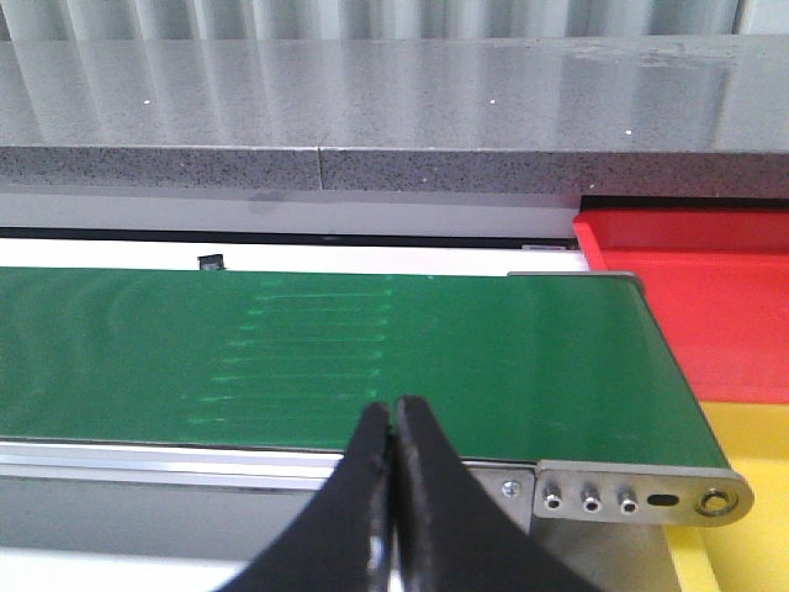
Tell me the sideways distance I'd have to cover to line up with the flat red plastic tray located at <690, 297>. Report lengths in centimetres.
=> Right by 22.3 centimetres.
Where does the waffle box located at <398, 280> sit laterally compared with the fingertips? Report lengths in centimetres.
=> The camera can't see the waffle box from here.
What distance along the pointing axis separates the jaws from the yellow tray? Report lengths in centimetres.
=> Approx. 12.5 centimetres.
